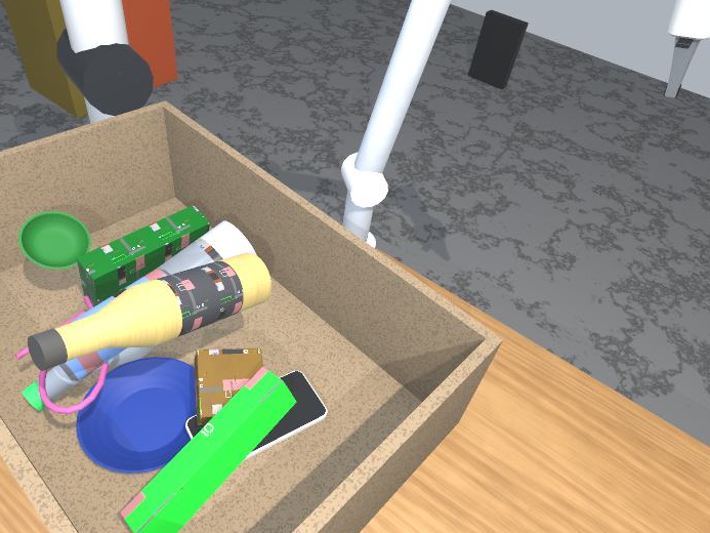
[request] Is the box at (138, 253) at a shallower depth than the surface at (683, 277)?
1) Yes
2) No
[reply] 1
[request] Which is the closer of the two, the surface at (342, 191) or the plate at (139, 415)?
1) the surface at (342, 191)
2) the plate at (139, 415)
[reply] 2
[request] what depth is the surface at (328, 344) at
1) 711 mm
2) 1094 mm
[reply] 1
[request] Is the surface at (673, 301) at less than 3200 mm from the camera?
1) No
2) Yes
[reply] 2
[request] From this vantage point, how far off is the surface at (206, 523)?
1) 528 mm
2) 364 mm
3) 766 mm
4) 251 mm
[reply] 1
